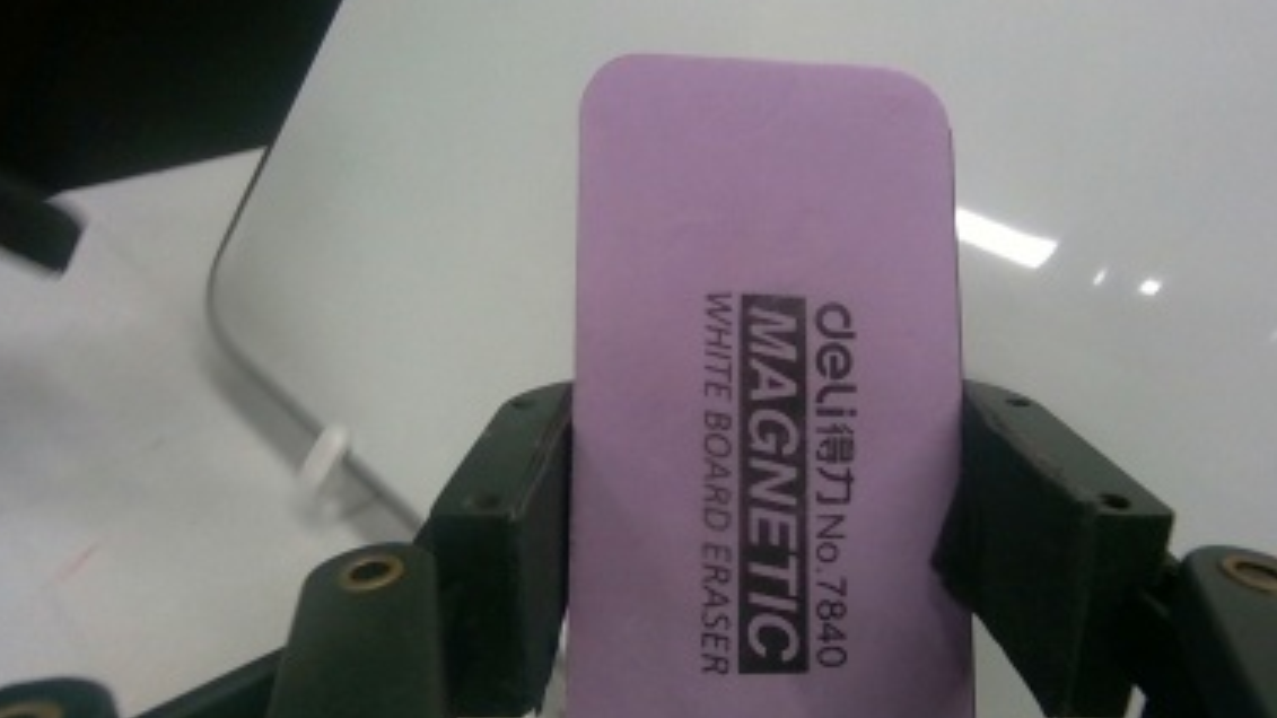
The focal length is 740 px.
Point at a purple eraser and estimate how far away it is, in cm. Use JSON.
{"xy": [770, 631], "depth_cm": 8.2}
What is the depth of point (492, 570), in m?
0.07
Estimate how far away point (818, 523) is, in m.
0.08
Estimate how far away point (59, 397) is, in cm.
29.9
